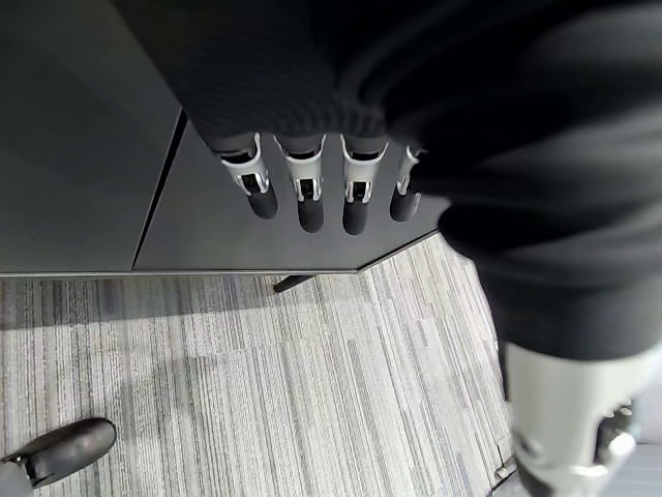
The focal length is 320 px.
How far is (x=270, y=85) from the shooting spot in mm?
69

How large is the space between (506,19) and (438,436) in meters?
1.061

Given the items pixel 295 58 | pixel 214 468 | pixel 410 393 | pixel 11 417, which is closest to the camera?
pixel 295 58

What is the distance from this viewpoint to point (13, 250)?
274 millimetres

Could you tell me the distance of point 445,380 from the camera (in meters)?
1.040

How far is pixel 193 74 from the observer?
0.223 ft

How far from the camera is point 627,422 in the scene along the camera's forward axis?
7.3 centimetres

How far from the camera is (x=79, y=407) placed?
493 millimetres

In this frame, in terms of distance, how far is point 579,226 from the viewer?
5.5 centimetres

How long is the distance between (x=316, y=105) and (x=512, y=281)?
5.7 cm

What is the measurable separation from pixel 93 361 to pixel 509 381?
0.628 metres

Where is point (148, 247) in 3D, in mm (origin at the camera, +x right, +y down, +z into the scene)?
(-193, -22, 332)

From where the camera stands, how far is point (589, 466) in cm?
8.1

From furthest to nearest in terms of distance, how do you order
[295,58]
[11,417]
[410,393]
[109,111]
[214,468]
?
[410,393], [214,468], [11,417], [109,111], [295,58]

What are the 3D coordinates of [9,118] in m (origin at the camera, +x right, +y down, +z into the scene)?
(-0.165, -0.076, 0.161)

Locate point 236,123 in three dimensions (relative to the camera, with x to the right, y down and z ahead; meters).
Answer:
(-0.025, -0.037, 0.081)

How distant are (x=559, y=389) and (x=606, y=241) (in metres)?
0.037

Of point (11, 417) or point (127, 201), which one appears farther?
point (11, 417)

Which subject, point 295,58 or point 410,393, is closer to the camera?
point 295,58

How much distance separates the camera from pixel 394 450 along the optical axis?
0.824 meters

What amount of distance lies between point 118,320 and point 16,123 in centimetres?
48.0

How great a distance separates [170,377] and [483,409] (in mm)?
993
